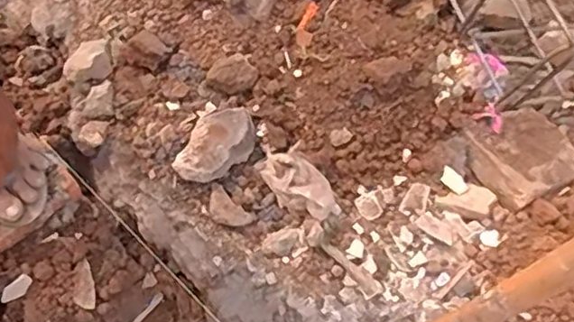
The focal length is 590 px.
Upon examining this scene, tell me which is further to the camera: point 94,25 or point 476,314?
point 94,25

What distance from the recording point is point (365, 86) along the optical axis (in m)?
0.93

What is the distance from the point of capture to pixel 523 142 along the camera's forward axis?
3.095ft

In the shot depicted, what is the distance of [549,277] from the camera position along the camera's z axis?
21.63 inches

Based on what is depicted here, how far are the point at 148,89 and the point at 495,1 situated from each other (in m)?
0.60

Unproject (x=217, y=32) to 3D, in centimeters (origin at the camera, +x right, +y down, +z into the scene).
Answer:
(-11.9, -21.7, 99.2)

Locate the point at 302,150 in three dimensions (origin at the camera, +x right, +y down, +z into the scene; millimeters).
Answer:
(23, -17, 944)

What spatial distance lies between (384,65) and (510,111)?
21.9 cm

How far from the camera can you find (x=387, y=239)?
3.047 feet

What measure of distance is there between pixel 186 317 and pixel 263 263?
0.657 ft

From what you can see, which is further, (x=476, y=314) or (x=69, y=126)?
(x=69, y=126)

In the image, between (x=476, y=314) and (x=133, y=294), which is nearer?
(x=476, y=314)

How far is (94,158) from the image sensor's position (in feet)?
3.22

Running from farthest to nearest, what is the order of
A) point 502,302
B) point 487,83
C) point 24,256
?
point 487,83
point 24,256
point 502,302

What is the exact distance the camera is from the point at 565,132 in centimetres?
98.9

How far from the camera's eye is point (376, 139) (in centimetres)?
95.3

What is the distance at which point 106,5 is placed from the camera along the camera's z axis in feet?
3.33

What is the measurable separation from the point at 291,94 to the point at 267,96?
3.9 centimetres

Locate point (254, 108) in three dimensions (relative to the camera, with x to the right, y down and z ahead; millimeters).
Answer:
(-54, -85, 958)

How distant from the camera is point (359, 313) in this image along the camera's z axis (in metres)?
0.89

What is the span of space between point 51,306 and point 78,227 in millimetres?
135

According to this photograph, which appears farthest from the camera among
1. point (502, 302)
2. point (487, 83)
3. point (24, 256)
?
point (487, 83)

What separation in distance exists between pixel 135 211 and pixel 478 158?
54.1cm
